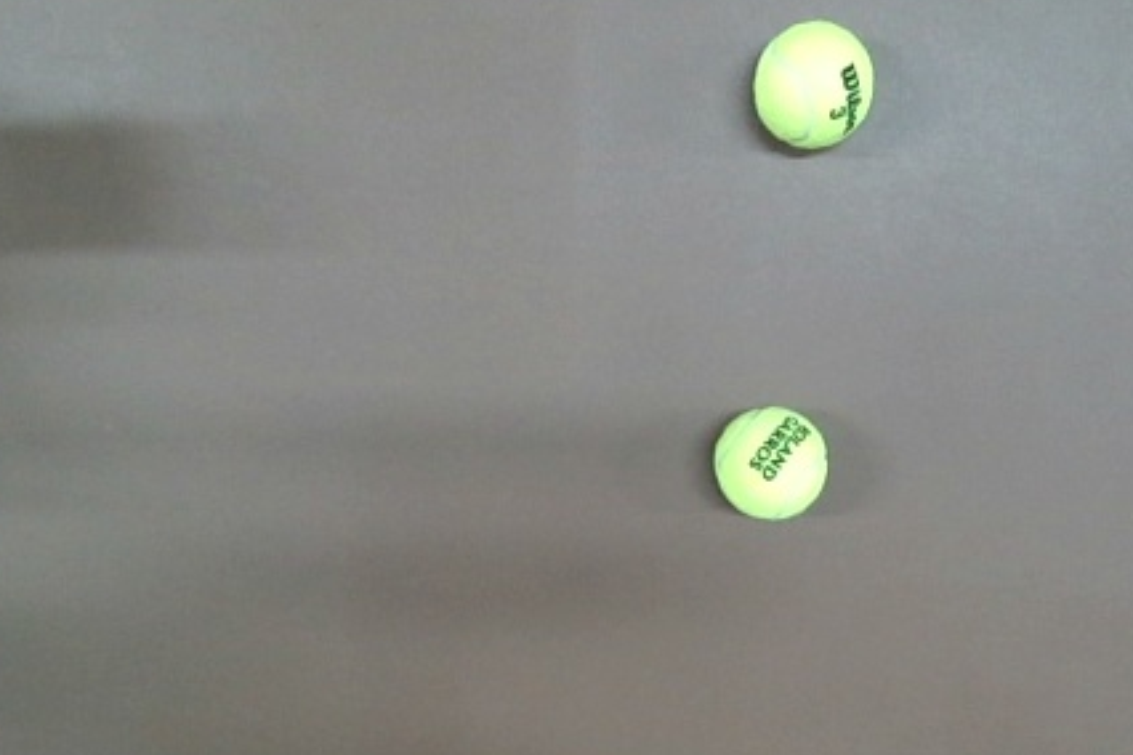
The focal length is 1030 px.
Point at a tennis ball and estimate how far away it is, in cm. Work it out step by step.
Position in the image: (817, 67)
Opposite edges: (768, 130), (858, 40)
Span in the image = √((858 − 768)² + (130 − 40)²) = 127 px
True span ≈ 6.8 cm
Depth = focal length × true span ÷ span in the image = 1030 × 6.8 ÷ 127 = 55.1 cm
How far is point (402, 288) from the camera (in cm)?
65.1
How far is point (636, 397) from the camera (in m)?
0.657
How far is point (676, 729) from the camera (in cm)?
69.8
